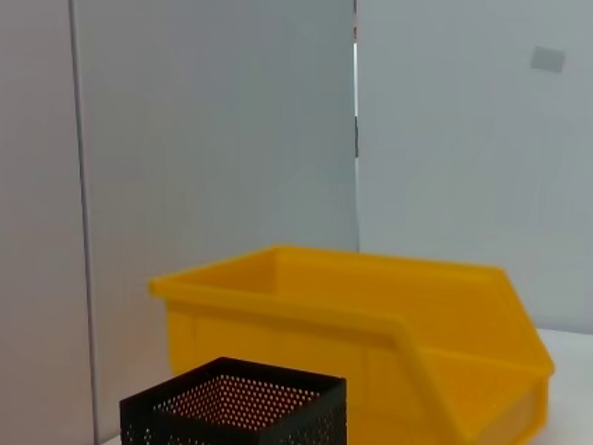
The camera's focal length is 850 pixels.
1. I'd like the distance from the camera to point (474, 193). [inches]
34.6 in
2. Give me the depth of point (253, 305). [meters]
0.500 m
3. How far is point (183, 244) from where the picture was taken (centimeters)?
66.4 cm
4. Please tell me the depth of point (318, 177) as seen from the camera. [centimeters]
85.4 cm
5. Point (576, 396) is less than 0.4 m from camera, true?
no
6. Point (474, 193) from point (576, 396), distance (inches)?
10.7 in
